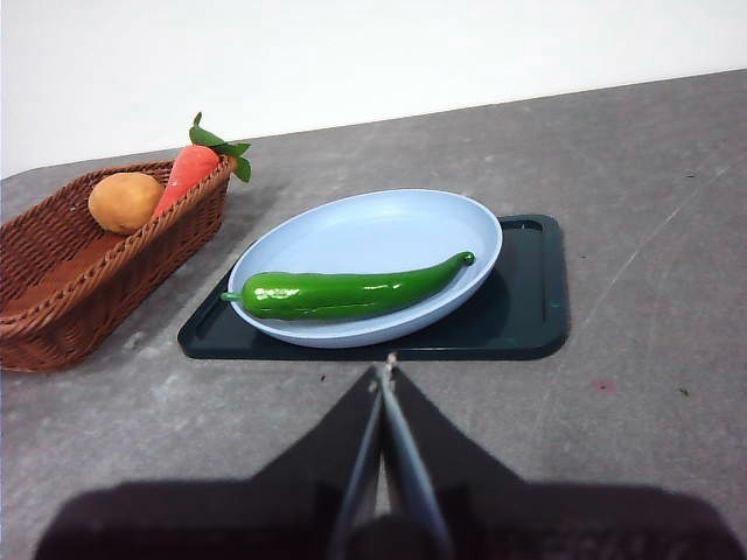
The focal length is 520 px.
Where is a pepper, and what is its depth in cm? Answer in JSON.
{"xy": [288, 296], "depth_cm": 33.3}
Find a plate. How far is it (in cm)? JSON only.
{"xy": [403, 228], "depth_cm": 43.6}
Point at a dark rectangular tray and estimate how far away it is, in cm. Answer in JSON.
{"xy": [515, 317], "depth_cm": 32.8}
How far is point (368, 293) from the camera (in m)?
0.34
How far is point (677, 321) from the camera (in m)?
0.30
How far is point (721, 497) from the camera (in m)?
0.21
